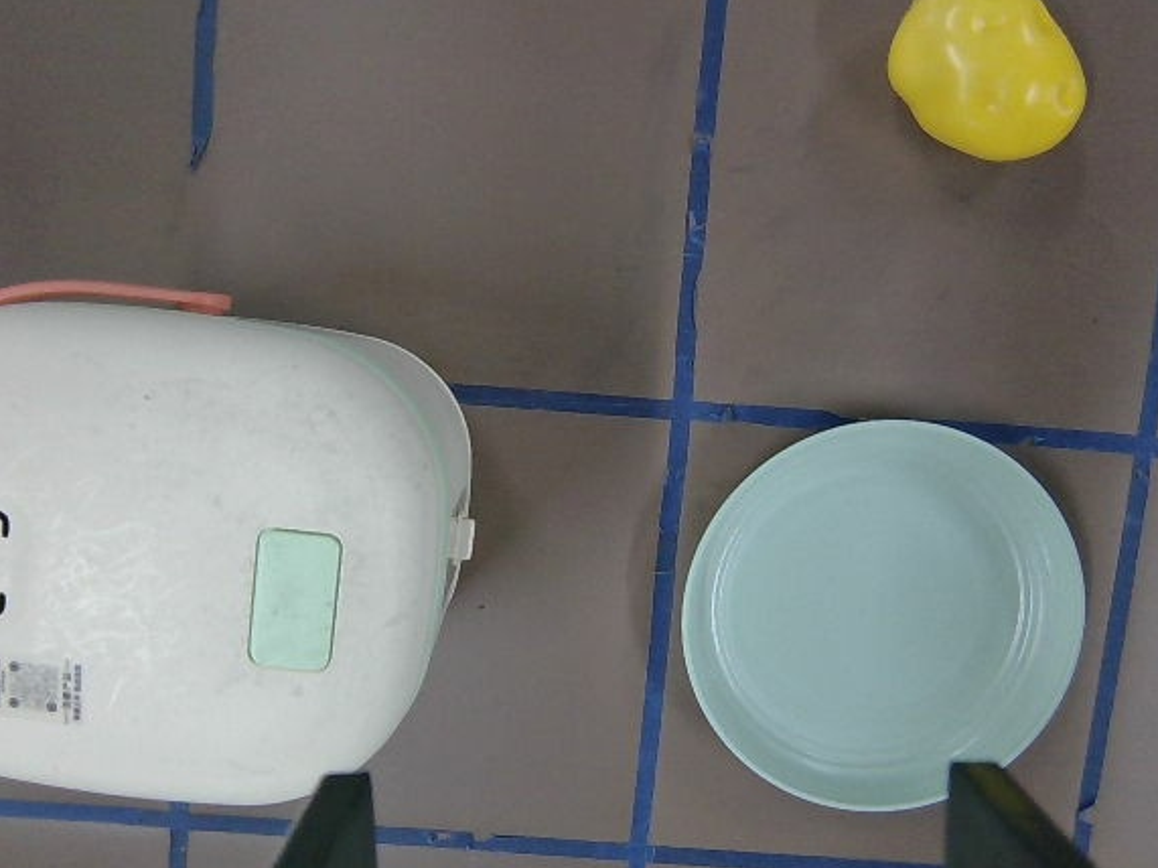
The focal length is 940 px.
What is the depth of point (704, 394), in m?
0.476
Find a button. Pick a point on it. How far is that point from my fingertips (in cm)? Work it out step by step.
Where the fingertips would meet: pixel (655, 792), depth ≈ 16.0 cm
Button: pixel (299, 562), depth ≈ 29.3 cm
Ahead = object depth - fingertip depth = 29.3 - 16.0 = 13.3 cm
Right of the fingertips ≈ -10.2 cm
Down from the fingertips ≈ -2.2 cm
Distance = √(ahead² + right² + down²) = √(13.3² + (-10.2)² + (-2.2)²) = 16.9 cm
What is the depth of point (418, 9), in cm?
45.3
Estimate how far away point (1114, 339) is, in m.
0.474
